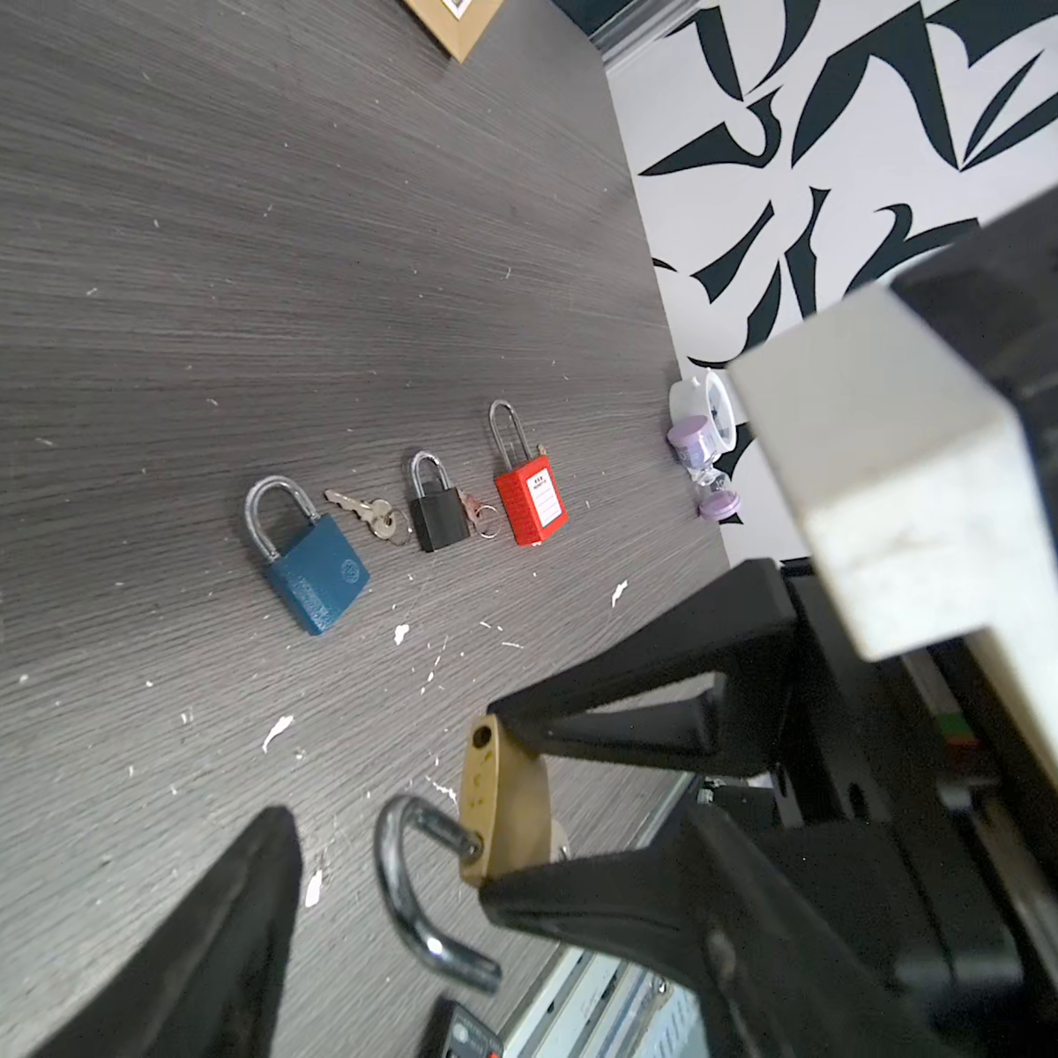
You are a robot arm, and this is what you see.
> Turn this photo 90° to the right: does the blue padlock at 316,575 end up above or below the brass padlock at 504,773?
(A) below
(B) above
B
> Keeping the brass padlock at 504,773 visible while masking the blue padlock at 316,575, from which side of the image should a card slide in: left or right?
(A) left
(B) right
A
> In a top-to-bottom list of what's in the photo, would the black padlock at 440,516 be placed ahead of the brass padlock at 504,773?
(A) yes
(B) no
A
